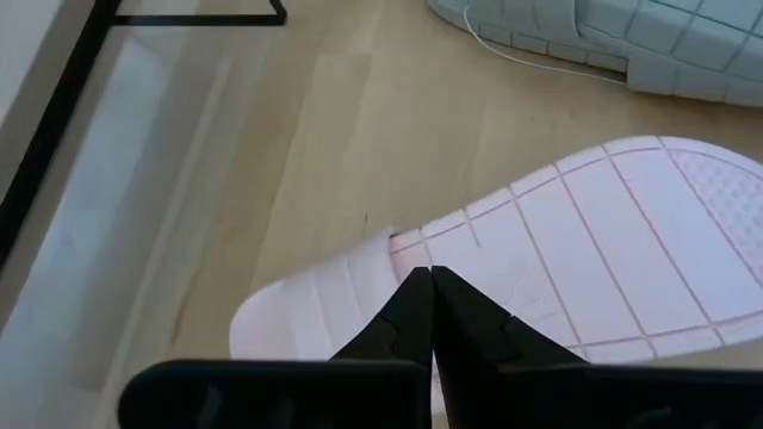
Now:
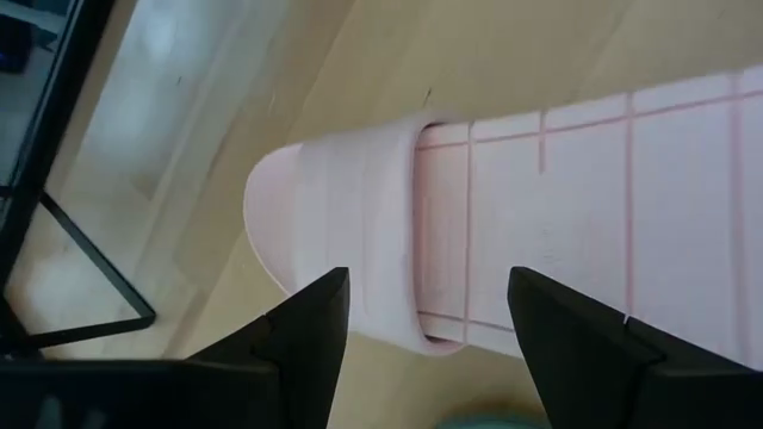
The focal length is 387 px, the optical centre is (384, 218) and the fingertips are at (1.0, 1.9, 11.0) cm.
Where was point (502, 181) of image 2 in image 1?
[455, 258]
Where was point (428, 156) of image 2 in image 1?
[400, 256]
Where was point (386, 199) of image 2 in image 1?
[382, 294]
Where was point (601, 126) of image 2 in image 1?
[502, 207]
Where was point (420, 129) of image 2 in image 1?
[388, 240]
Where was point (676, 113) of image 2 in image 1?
[539, 189]
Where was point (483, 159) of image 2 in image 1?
[436, 247]
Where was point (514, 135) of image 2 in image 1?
[451, 227]
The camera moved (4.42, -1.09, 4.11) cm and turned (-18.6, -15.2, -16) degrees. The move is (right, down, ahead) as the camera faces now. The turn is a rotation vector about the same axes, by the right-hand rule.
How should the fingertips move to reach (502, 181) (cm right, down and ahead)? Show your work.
In image 1: (455, 258)
Lens distortion: small
Corrected for the turn = (455, 258) rotated by (18.6, 15.2, 16) degrees = (573, 165)
Shift in x = 573 - 502 = 71 px
Pixels from centre = 573 - 384 = 189 px
Depth = (focal length × move right - pixels from centre × move ahead) / shift = (387 × 4.42 - 189 × 4.11) / 71 = (1710.54 - 776.79) / 71 = 933.75 / 71 = 13.2 cm
Right of the camera = (x - centre x) × depth / focal length = (502 - 384) × 13.2 / 387 = 4.0 cm
Down from the camera = (y - centre y) × depth / focal length = (181 - 218) × 13.2 / 387 = -1.3 cm
Offset = (right, down, depth) - fingertips = (4.0, -1.3, 13.2) - (1.0, 1.9, 11.0) = (3.0, -3.2, 2.2) cm
Would the fingertips close on that exact spot? no
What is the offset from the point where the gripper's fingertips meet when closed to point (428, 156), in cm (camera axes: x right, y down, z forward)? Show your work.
In image 1: (400, 256)
Lens distortion: small
Corrected for the turn = (400, 256) rotated by (18.6, 15.2, 16) degrees = (514, 147)
Shift in x = 514 - 428 = 86 px
Pixels from centre = 514 - 384 = 130 px
Depth = (focal length × move right - pixels from centre × move ahead) / shift = (387 × 4.42 - 130 × 4.11) / 86 = (1710.54 - 534.3) / 86 = 1176.24 / 86 = 13.7 cm
Right of the camera = (x - centre x) × depth / focal length = (428 - 384) × 13.7 / 387 = 1.6 cm
Down from the camera = (y - centre y) × depth / focal length = (156 - 218) × 13.7 / 387 = -2.2 cm
Offset = (right, down, depth) - fingertips = (1.6, -2.2, 13.7) - (1.0, 1.9, 11.0) = (0.6, -4.1, 2.7) cm
Would the fingertips close on that exact spot? no
